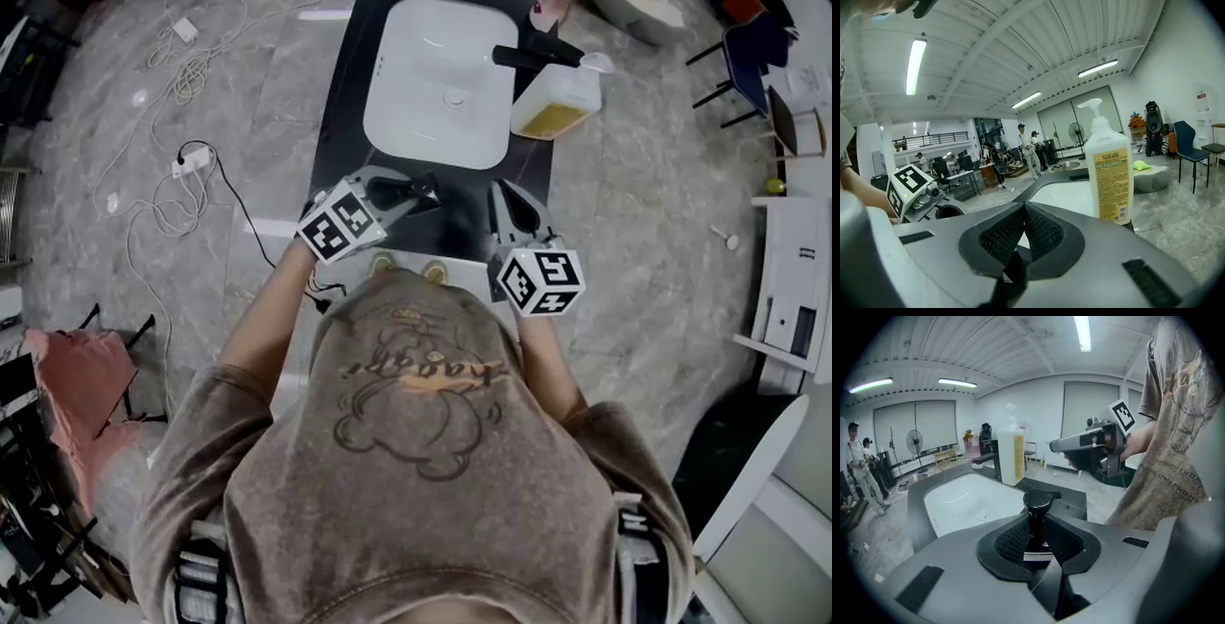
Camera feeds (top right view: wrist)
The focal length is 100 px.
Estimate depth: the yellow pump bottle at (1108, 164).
Roughly 0.18 m
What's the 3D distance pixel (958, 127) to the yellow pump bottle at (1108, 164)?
Roughly 5.33 m
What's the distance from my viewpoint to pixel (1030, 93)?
Roughly 3.70 m
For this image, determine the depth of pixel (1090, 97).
Roughly 3.76 m
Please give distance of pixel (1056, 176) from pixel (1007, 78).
Roughly 2.95 m
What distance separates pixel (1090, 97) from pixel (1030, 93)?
Roughly 2.58 m
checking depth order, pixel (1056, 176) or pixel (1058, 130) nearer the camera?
Pixel (1056, 176)
